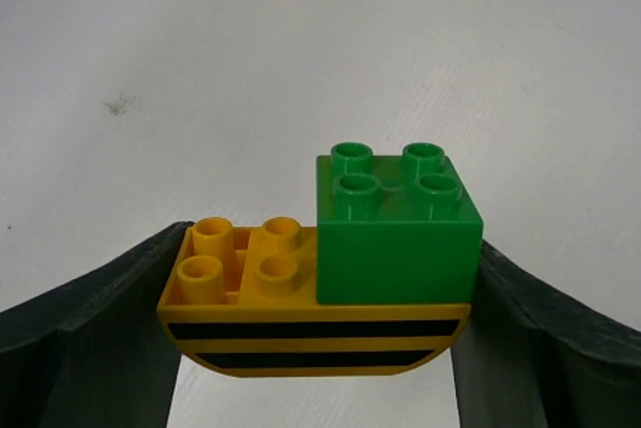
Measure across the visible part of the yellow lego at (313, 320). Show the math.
Real size ≈ 3.2 cm
Endpoints: (313, 228), (313, 374)
Size in the image = 374 − 228 = 146 px
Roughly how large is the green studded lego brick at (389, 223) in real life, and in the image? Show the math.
Real size ≈ 3.1 cm
Endpoints: (317, 223), (481, 223)
Size in the image = 481 − 317 = 164 px
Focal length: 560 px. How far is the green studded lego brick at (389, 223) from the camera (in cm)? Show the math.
Distance from the camera = focal length × real size / size in the image = 560 × 3.1 / 164 = 10.6 cm
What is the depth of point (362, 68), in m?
0.374
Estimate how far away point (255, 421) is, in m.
0.321
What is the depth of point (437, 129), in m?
0.363
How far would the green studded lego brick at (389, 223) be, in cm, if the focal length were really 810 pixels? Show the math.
Distance from the camera = focal length × real size / size in the image = 810 × 3.1 / 164 = 15.3 cm
